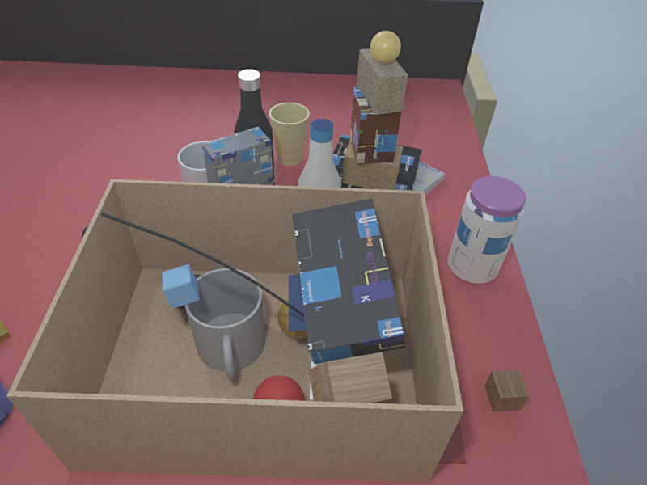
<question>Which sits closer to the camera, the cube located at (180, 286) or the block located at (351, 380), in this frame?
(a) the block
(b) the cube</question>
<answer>a</answer>
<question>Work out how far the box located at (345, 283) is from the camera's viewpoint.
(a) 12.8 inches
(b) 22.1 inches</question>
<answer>b</answer>
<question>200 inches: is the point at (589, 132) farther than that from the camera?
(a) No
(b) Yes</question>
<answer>a</answer>
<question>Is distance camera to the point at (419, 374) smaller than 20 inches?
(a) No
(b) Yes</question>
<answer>a</answer>
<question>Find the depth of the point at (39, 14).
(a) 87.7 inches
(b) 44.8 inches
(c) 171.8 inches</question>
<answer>b</answer>
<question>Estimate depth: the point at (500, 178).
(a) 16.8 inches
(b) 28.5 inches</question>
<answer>b</answer>
